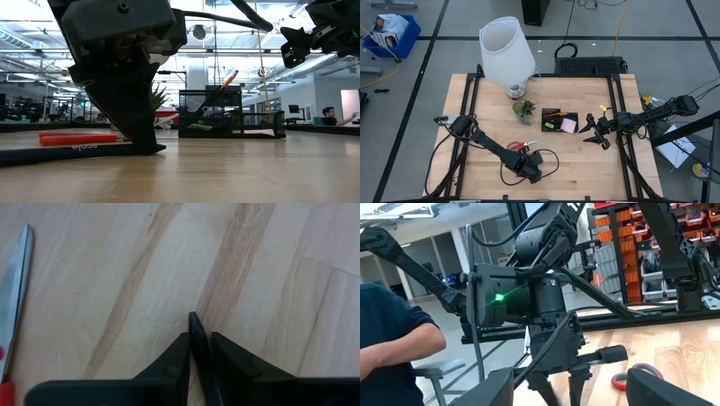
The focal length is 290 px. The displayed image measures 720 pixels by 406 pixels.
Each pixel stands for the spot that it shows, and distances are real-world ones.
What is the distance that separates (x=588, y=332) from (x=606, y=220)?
2.053 meters

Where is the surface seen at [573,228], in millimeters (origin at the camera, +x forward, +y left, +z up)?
(397, -45, 100)

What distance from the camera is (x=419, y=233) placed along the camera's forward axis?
14.975 ft

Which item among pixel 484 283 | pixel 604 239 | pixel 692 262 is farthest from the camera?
pixel 604 239

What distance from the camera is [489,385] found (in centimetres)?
8.6

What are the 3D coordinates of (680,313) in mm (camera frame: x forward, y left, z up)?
(646, -314, -20)

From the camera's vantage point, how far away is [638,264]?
7.985 ft

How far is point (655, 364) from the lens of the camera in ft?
1.615

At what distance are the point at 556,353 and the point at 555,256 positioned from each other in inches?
4.78

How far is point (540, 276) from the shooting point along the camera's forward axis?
376 millimetres

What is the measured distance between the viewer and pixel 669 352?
0.520 meters

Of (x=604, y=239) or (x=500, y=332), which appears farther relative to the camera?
(x=604, y=239)

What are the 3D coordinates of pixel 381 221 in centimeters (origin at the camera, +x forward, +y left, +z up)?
(441.6, 236.4, 122.1)

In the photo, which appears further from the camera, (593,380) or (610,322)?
(610,322)

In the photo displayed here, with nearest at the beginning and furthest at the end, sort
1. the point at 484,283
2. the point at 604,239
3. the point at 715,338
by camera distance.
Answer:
the point at 484,283 < the point at 715,338 < the point at 604,239

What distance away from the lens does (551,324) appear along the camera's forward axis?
36.4cm

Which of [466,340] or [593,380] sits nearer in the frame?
[593,380]

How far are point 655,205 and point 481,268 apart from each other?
0.372m

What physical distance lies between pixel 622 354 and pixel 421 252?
461.8cm

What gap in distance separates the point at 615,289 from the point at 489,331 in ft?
6.781

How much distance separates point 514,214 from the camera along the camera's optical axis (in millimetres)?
717

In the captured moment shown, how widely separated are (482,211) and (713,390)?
4.700 m

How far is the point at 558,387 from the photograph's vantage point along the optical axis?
1.614ft
